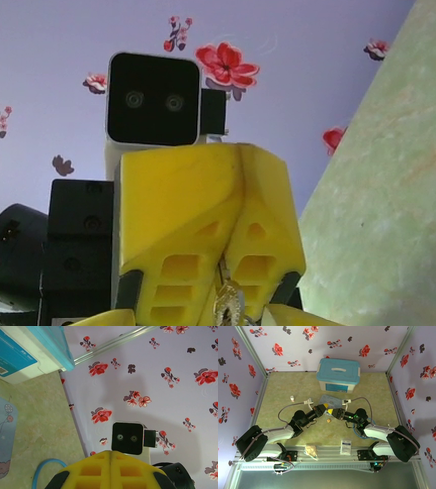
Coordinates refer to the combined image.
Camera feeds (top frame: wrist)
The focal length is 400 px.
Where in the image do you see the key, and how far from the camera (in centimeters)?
(226, 317), 9.8 centimeters

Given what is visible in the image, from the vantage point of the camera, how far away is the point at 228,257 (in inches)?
3.74

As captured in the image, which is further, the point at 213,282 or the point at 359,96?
the point at 359,96

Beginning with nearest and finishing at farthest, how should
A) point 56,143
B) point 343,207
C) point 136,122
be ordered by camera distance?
1. point 136,122
2. point 343,207
3. point 56,143

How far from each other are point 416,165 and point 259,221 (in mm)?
411

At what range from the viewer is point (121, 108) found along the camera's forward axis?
0.566 feet

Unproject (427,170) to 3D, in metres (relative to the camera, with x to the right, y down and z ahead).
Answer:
(0.217, 0.009, 0.423)

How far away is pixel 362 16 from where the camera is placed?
0.724m

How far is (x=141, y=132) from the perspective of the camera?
0.570ft

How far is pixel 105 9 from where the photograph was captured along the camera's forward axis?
677mm

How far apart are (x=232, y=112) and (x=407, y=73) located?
0.284m

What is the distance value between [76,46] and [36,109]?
5.16 inches

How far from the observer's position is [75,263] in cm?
14.3

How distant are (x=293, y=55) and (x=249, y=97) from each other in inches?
4.26

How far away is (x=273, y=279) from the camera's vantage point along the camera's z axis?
0.338 feet

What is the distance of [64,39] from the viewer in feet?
2.211

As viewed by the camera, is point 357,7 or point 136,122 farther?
point 357,7

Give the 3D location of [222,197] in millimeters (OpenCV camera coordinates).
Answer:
(1, 7, 85)
